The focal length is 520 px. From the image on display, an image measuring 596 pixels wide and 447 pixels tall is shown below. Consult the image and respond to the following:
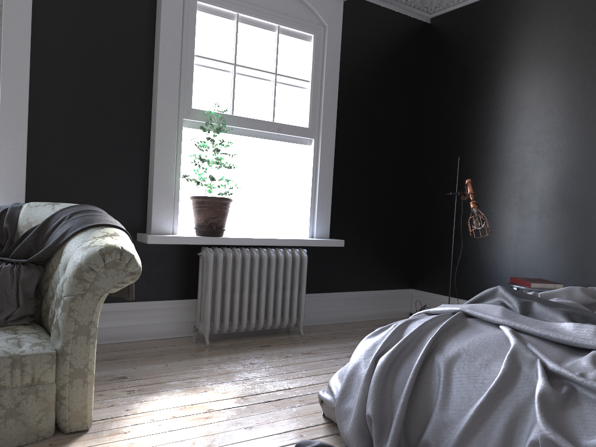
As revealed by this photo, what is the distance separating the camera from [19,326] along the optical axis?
2.82 metres

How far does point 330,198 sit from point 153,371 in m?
2.50

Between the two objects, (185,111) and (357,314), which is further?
(357,314)

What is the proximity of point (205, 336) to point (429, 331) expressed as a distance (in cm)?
232

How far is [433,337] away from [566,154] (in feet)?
10.2

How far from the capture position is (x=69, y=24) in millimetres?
3951

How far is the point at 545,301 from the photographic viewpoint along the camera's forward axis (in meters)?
2.70

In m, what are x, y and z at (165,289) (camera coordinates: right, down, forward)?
(-1.16, 0.49, 4.51)

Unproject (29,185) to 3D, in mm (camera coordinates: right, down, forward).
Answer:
(-2017, -364, 3874)

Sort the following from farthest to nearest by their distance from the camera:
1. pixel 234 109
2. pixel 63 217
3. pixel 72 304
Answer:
pixel 234 109
pixel 63 217
pixel 72 304

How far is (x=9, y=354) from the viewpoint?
2411mm

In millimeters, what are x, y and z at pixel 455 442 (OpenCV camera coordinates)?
(625, 827, 2050)

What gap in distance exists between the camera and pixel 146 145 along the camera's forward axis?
4335 millimetres

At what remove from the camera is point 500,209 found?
5.21 meters

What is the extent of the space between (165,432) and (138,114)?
267 cm

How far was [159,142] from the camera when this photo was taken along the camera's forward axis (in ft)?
13.9

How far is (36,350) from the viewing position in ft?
8.17

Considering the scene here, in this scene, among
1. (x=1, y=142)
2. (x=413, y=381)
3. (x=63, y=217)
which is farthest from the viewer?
(x=1, y=142)

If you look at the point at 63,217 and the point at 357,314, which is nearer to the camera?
the point at 63,217

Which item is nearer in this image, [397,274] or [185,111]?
[185,111]

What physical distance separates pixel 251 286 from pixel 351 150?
192 centimetres

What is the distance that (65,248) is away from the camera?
112 inches

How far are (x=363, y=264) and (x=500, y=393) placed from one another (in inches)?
146
